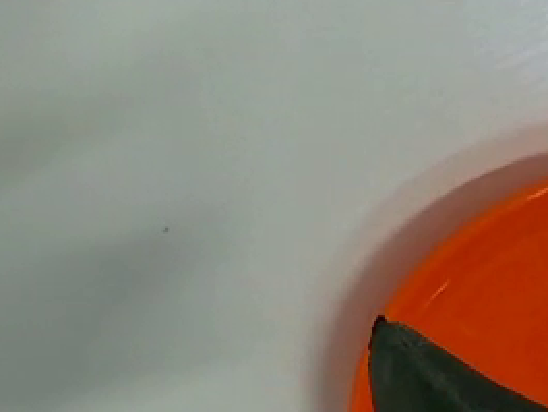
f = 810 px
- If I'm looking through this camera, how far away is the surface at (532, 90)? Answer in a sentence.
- Relative to the camera, the surface at (532, 90) sits at a depth of 21.7 cm.
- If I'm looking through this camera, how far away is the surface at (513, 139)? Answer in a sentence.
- Relative to the camera, the surface at (513, 139) sits at a depth of 22.2 cm.
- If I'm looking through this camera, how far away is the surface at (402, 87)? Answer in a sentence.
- Relative to the camera, the surface at (402, 87) sits at a depth of 21.2 cm.
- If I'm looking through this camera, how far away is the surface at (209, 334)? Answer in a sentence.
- Relative to the camera, the surface at (209, 334) sits at a depth of 23.8 cm.
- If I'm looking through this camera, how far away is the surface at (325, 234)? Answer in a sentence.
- Relative to the camera, the surface at (325, 234) sits at a depth of 22.8 cm.
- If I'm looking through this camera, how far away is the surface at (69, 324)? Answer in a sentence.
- Relative to the camera, the surface at (69, 324) sits at a depth of 22.9 cm.
